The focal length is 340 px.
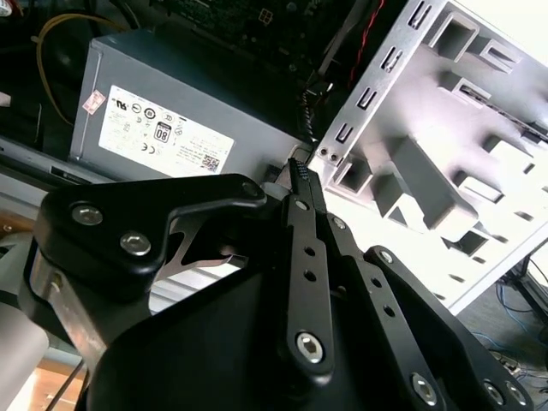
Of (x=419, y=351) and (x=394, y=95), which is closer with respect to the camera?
(x=419, y=351)

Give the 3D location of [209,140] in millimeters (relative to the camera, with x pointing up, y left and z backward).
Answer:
(38, 39, -210)

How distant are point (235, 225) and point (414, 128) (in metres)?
0.303

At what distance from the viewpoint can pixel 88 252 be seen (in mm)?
70

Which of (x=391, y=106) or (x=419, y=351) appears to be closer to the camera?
(x=419, y=351)

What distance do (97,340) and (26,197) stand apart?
45.7cm

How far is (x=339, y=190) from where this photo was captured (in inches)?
15.86

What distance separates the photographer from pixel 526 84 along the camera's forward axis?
1.072 ft

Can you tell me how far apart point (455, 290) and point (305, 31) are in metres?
0.409

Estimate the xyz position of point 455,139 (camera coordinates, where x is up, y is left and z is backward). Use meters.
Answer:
(0.067, -0.194, -0.358)

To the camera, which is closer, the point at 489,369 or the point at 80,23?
the point at 489,369

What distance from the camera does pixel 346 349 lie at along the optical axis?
3.08 inches

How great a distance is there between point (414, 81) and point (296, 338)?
33.1 centimetres

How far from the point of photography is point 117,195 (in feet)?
0.285

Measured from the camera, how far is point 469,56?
1.034 ft

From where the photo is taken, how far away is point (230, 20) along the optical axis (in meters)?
0.300

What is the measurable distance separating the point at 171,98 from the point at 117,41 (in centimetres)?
4.6

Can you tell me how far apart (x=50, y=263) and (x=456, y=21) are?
323mm

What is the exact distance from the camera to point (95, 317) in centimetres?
6.8

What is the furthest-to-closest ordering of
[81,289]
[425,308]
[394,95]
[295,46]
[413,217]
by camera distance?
[413,217]
[394,95]
[295,46]
[425,308]
[81,289]

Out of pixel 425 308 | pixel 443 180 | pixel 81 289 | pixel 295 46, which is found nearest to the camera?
pixel 81 289

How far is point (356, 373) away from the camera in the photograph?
0.073 meters

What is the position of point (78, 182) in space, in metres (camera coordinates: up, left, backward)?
(0.013, 0.127, -0.219)
